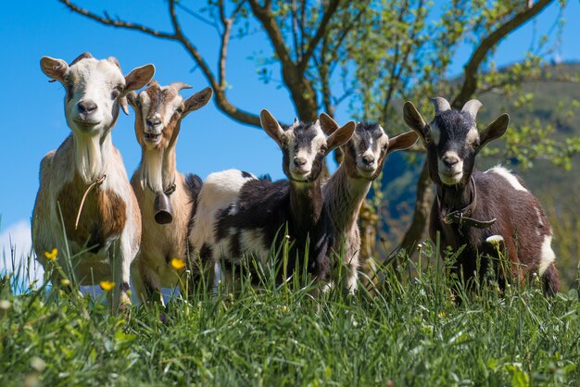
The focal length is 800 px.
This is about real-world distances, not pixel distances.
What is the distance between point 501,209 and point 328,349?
3927 millimetres

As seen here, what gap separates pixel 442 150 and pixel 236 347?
3385 mm

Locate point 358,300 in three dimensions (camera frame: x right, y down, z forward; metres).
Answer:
(0.40, 0.63, 4.74)

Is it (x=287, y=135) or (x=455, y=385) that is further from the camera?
(x=287, y=135)

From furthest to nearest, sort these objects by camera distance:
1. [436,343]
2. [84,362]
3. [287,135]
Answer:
[287,135] → [436,343] → [84,362]

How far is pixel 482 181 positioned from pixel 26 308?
493cm

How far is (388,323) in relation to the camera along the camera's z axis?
178 inches

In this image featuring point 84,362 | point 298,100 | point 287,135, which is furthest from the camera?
point 298,100

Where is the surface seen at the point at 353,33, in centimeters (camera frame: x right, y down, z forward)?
(121, -306, 1535)

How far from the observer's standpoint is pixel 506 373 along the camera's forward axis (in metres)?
4.01

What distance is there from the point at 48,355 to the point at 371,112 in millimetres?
12141

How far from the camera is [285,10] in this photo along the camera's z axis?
14875 millimetres

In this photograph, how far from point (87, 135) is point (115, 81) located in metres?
0.51

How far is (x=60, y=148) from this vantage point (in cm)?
656

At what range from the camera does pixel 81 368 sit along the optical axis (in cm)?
350

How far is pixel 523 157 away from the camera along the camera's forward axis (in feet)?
49.0

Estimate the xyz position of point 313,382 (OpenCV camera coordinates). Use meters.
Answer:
(0.11, 0.85, 3.62)

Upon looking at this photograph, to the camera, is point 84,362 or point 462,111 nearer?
point 84,362

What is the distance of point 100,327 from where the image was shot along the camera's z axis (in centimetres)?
395

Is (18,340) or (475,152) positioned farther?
(475,152)

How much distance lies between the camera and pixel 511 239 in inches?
285

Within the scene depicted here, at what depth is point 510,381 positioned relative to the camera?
13.0 feet

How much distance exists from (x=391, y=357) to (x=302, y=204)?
289cm
